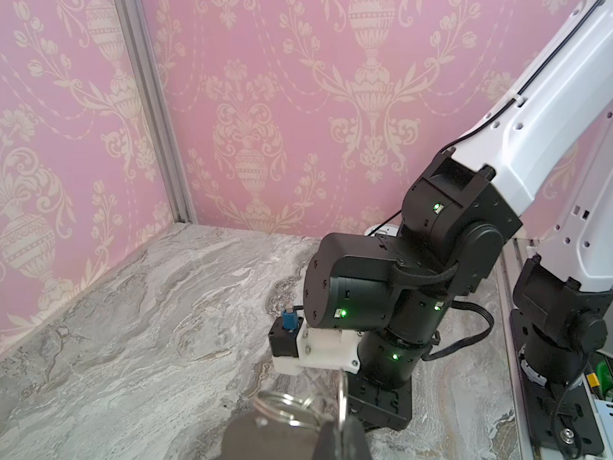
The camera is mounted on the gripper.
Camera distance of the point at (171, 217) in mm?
936 millimeters
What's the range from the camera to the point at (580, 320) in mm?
337 millimeters
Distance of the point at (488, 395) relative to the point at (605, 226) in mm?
228 millimeters
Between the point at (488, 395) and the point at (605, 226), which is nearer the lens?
the point at (605, 226)
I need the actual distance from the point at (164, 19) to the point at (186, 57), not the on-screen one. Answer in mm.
71 millimeters
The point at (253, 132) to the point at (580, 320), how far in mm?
661 millimeters
